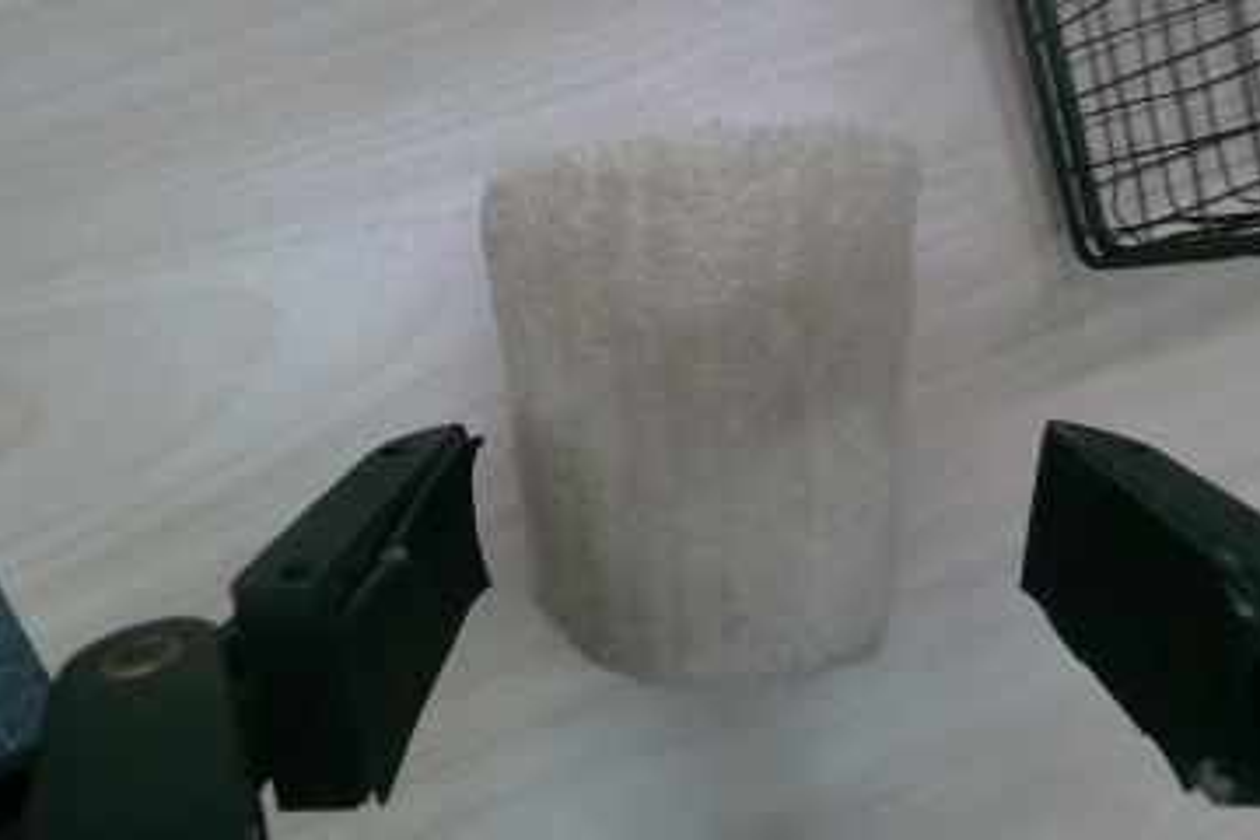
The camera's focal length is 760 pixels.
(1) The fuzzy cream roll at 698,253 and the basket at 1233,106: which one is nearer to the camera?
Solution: It looks like the fuzzy cream roll is nearer.
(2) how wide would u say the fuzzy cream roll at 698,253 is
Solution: roughly 5.6 centimeters
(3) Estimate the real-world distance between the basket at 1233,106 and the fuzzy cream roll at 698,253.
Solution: approx 14.1 centimeters
